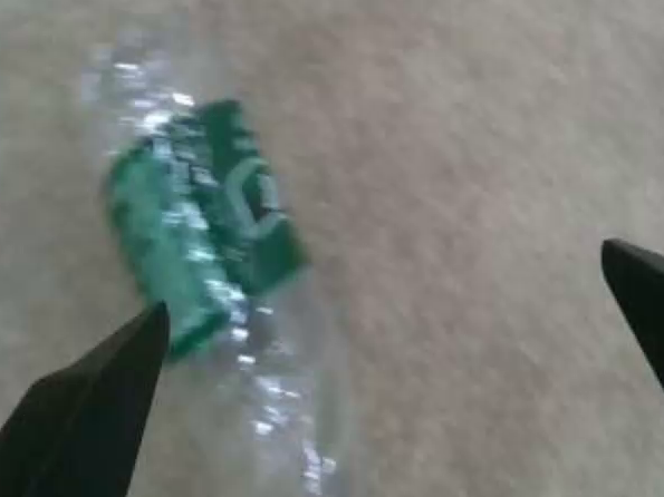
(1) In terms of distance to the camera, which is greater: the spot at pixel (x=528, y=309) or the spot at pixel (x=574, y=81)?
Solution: The spot at pixel (x=574, y=81)
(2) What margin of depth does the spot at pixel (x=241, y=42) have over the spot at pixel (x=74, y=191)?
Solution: 3.6 centimeters
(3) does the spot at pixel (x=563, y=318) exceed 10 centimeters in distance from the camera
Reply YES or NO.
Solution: YES
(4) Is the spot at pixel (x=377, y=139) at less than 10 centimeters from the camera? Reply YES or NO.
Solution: NO
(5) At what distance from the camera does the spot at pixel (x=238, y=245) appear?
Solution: 17.5 centimeters
